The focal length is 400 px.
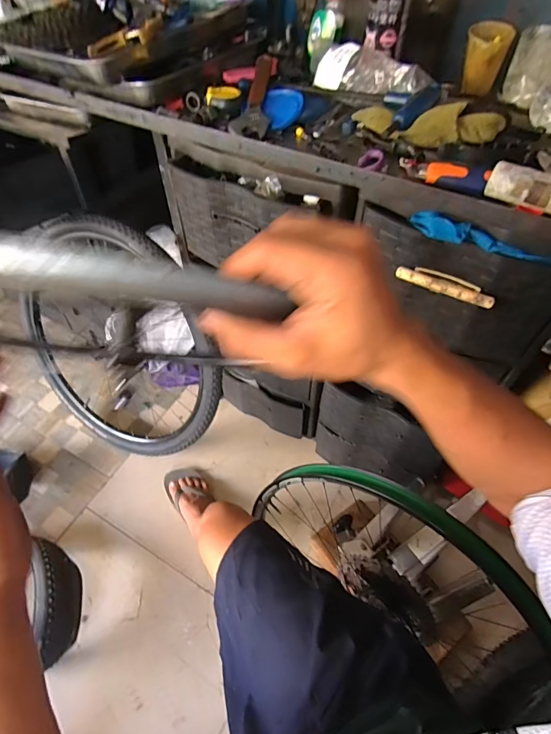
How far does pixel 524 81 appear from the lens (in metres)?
0.671

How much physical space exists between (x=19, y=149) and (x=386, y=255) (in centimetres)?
100.2

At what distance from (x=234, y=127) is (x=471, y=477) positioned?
1.951ft

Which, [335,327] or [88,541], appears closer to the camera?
[335,327]

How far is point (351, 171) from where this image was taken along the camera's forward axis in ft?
1.793

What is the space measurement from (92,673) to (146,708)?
5.53 inches

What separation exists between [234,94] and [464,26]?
16.87 inches

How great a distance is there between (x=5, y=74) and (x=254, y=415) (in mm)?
978

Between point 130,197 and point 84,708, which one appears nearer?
point 84,708

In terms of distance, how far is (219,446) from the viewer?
48.98 inches

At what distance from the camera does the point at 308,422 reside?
118.2 centimetres

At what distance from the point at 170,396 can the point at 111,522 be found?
43.1cm

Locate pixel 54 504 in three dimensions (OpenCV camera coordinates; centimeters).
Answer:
(-62.7, 38.9, 114.3)

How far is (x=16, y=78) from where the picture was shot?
2.462 ft

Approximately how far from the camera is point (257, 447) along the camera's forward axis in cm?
124.5

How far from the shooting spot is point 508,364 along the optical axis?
0.668 metres

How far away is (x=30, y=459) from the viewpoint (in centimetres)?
120.2

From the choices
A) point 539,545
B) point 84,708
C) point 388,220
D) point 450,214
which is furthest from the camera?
point 84,708

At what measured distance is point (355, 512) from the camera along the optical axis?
1.063 metres

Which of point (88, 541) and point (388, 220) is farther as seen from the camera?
point (88, 541)

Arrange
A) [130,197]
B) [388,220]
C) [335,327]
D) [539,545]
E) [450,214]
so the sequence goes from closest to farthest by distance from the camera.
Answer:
[335,327]
[539,545]
[450,214]
[388,220]
[130,197]

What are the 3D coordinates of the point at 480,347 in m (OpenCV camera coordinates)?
(0.330, -0.031, 0.649)

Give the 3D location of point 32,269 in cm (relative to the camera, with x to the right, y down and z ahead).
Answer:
(-11.8, -4.8, 19.7)
